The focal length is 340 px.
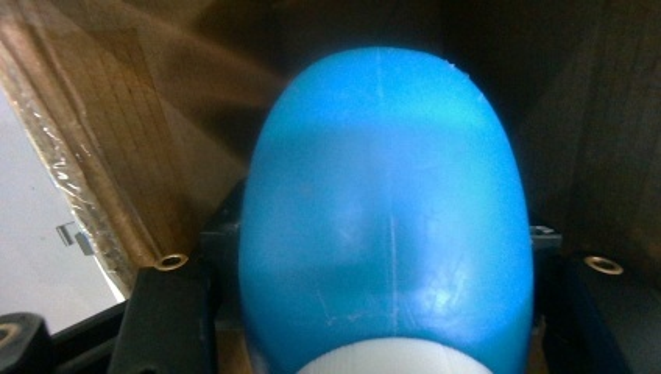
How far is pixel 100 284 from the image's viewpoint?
33.0 cm

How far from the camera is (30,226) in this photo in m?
0.30

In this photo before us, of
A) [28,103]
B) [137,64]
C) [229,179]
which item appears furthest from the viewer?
[229,179]

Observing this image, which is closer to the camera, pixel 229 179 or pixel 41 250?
pixel 229 179

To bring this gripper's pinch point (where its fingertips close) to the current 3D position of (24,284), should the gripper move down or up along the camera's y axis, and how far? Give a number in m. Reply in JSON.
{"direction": "down", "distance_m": 0.088}

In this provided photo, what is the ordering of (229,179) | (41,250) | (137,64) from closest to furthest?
(137,64)
(229,179)
(41,250)

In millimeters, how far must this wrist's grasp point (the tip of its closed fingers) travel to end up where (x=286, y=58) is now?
115

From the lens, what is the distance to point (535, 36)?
91 mm

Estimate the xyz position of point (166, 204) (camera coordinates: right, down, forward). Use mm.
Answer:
(-36, 4, 74)

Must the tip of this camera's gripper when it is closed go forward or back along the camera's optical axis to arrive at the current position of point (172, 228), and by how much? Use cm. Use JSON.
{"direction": "back", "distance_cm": 4.4}

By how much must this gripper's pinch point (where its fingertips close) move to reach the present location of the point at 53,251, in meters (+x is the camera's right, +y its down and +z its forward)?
(-0.270, 0.053, 0.202)

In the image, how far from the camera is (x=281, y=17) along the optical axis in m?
0.18

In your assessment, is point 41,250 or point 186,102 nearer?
point 186,102

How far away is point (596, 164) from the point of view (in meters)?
0.07

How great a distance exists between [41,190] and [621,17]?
383 mm

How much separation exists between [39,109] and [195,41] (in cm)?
5.4

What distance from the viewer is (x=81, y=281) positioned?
0.33m

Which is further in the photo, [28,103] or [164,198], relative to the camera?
[164,198]

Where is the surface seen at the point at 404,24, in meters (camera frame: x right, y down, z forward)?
(0.039, -0.088, 0.181)

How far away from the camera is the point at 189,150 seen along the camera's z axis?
0.284ft

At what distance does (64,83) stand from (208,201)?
4.0 cm

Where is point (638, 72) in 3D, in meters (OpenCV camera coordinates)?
(0.056, -0.021, 0.061)

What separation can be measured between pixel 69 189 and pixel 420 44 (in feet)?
0.58

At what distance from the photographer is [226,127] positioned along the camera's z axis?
110 mm

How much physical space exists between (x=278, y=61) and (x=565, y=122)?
0.455ft

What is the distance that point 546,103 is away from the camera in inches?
3.47

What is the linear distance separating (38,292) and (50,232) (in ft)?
0.26
